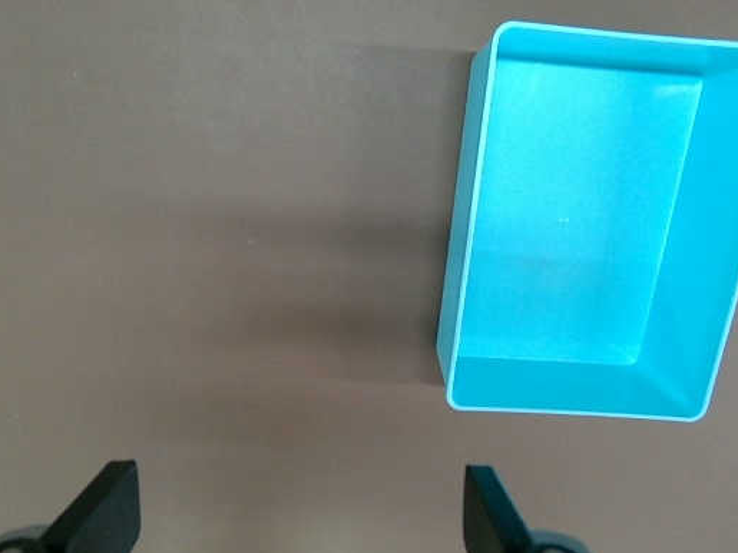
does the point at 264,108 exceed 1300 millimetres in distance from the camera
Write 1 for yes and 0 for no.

0

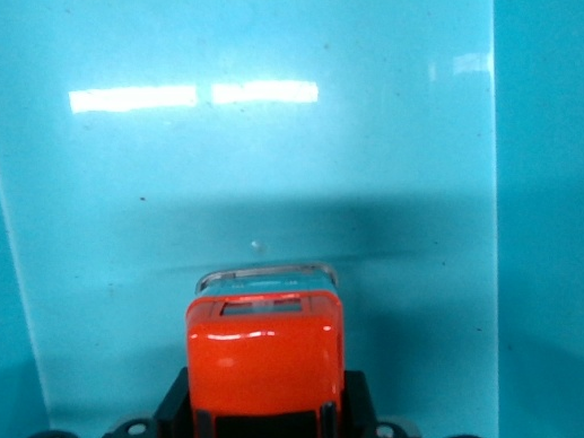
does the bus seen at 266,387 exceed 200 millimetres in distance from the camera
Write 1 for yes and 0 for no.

0

